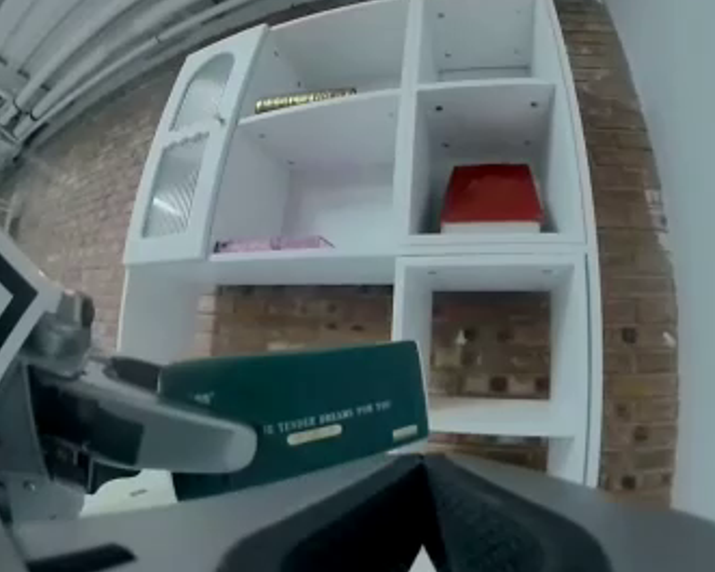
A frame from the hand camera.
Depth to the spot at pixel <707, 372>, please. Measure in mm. approximately 422 mm
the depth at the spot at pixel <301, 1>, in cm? approximately 124.0 cm
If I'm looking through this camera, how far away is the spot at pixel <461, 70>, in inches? approximately 31.3 in
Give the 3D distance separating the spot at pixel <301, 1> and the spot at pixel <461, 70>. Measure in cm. approximately 99.8 cm
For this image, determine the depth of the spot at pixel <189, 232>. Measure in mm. approximately 670 mm
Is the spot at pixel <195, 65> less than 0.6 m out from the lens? no
